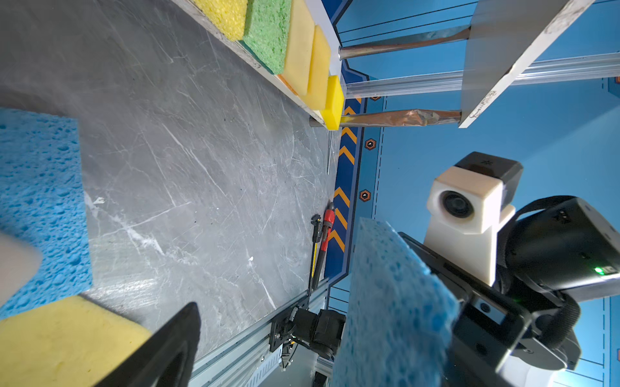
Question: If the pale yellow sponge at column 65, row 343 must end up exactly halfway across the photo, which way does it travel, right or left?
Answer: right

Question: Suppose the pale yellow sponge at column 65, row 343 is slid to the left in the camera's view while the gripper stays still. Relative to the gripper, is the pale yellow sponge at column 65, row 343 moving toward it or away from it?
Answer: away from it

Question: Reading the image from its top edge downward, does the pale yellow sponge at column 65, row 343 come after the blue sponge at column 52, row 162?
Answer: yes

